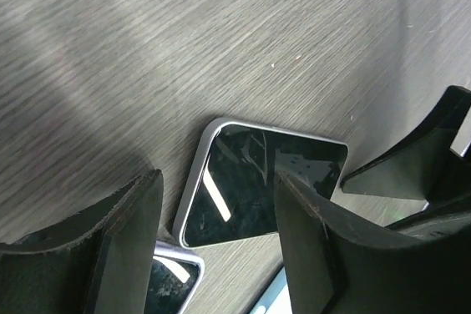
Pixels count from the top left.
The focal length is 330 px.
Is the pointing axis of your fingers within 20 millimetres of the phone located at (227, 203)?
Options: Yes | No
No
